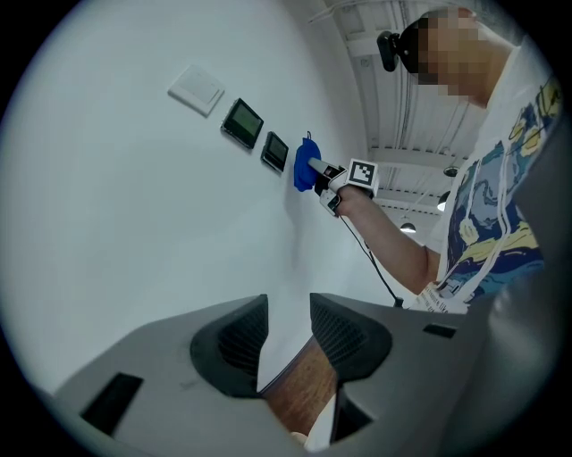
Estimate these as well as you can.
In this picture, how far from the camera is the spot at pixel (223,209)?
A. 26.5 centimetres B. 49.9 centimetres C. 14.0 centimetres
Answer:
A
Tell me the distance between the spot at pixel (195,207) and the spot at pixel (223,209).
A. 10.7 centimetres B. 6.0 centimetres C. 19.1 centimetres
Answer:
B
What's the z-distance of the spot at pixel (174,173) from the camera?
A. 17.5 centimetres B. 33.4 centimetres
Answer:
A
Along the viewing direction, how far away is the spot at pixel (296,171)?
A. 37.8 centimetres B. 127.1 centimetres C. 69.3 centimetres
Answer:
A
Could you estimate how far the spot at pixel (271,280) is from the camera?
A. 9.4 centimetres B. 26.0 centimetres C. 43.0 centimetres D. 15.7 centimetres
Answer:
C
